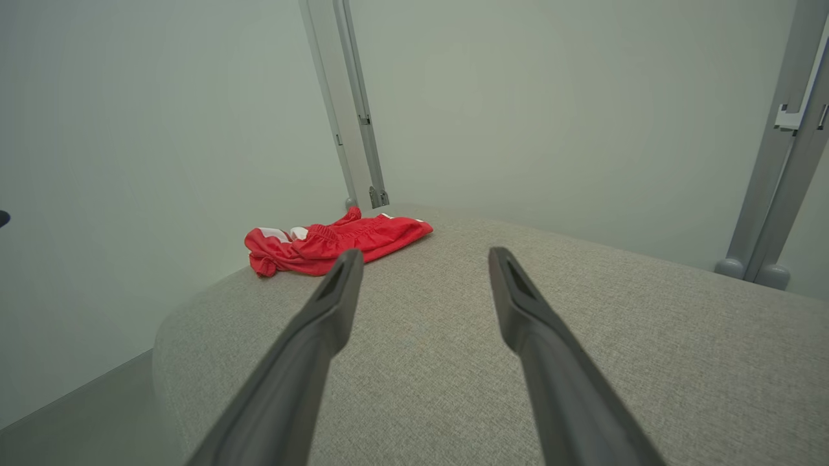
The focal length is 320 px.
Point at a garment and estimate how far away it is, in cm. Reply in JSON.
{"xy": [330, 244], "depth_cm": 42.5}
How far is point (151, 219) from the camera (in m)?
0.676
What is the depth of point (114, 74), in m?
0.589
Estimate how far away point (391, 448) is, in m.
0.217
